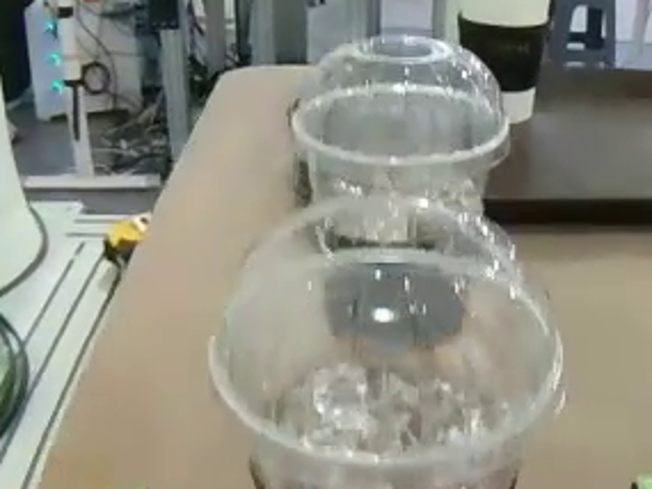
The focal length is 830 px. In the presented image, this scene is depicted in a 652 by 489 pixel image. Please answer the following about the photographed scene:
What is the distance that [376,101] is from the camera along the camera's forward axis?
12.58 inches

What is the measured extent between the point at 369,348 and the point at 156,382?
0.27 m

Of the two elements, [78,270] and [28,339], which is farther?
[78,270]

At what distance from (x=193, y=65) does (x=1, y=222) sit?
2.19 metres

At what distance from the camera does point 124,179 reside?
2.67 metres

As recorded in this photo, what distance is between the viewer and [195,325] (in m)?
0.47

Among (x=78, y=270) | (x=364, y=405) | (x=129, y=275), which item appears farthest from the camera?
(x=78, y=270)

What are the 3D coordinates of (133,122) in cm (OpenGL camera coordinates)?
(-72.5, 44.9, -302.6)

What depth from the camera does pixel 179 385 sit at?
16.81 inches

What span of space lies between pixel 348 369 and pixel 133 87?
2966mm

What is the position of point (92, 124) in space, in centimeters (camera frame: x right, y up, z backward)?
(-87.9, 43.9, -300.1)

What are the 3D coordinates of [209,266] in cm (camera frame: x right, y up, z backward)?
(-7.5, -1.4, -52.6)

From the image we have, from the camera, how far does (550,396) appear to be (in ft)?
0.61

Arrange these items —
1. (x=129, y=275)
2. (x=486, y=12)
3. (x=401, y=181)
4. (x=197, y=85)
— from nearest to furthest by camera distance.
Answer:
(x=401, y=181)
(x=129, y=275)
(x=486, y=12)
(x=197, y=85)

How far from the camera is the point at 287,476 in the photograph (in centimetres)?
19.3

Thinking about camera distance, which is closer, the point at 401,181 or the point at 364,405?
the point at 364,405

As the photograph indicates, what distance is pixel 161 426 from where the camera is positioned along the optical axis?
0.40 meters

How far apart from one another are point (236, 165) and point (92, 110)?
8.129 feet

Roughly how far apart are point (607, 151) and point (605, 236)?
139 mm

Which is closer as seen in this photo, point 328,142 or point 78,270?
point 328,142

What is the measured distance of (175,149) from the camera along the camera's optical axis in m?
2.60

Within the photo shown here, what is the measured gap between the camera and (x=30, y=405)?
0.63m

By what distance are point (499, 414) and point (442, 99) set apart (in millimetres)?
170
